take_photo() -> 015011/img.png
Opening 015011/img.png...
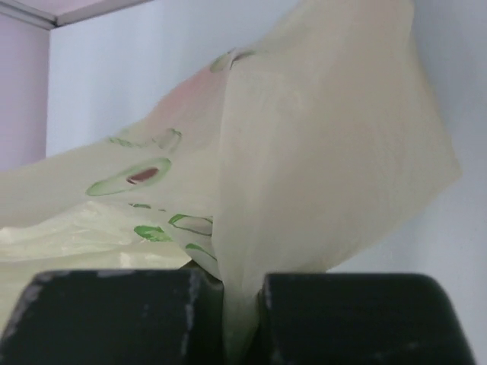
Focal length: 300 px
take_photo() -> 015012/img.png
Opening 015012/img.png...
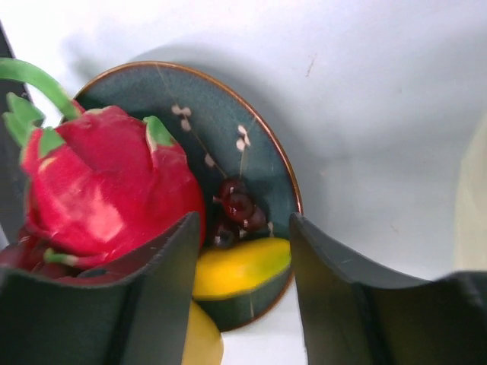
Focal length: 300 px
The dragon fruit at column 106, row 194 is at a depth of 15.3cm.
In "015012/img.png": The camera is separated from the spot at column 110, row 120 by 17.3cm.
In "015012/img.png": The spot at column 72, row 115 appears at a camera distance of 20.9cm.
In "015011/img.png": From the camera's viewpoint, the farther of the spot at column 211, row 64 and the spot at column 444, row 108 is the spot at column 211, row 64.
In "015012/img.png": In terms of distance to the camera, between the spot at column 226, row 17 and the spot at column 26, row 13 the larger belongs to the spot at column 26, row 13.
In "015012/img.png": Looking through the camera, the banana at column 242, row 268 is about 19.5cm away.
